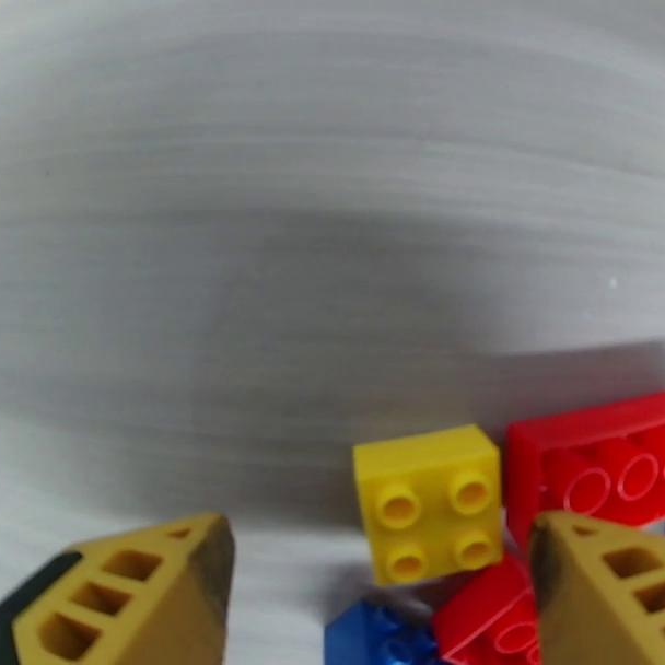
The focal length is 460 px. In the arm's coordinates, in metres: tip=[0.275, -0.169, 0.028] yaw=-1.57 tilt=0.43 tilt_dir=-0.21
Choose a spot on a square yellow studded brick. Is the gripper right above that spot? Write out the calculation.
Square yellow studded brick: at (428, 488)
Going straight down, the gripper lands at: (383, 536)
Error right in the picture ≈ 0.009 m
Error up in the picture ≈ 0.012 m
Picture right, in the arm's axes = (cos(yaw), sin(yaw)) = (cos(-1.57), sin(-1.57)) = (0.001, -1.000)
Picture up, in the arm's axes = (-sin(yaw), cos(yaw)) = (1.000, 0.001)
Move = error right × picture right + error up × picture up = 0.009 × (0.001, -1.000) + 0.012 × (1.000, 0.001) = (0.012, -0.009) m
Target = tip + move = (0.275, -0.169) + (0.012, -0.009) = (0.287, -0.178) m
Length of the move = √(0.012² + (-0.009)²) = 0.015 m
Lined up (within 0.02 m)? 0.015 < 0.02, so yes
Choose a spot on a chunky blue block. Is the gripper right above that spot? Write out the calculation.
Chunky blue block: at (368, 636)
Going straight down, the gripper lands at: (383, 536)
Error right in the picture ≈ -0.004 m
Error up in the picture ≈ -0.036 m
Picture right, in the arm's axes = (cos(yaw), sin(yaw)) = (cos(-1.57), sin(-1.57)) = (0.001, -1.000)
Picture up, in the arm's axes = (-sin(yaw), cos(yaw)) = (1.000, 0.001)
Move = error right × picture right + error up × picture up = -0.004 × (0.001, -1.000) + (-0.036) × (1.000, 0.001) = (-0.036, 0.004) m
Target = tip + move = (0.275, -0.169) + (-0.036, 0.004) = (0.239, -0.165) m
Length of the move = √((-0.036)² + 0.004²) = 0.036 m
Lined up (within 0.02 m)? 0.036 ≥ 0.02, so no
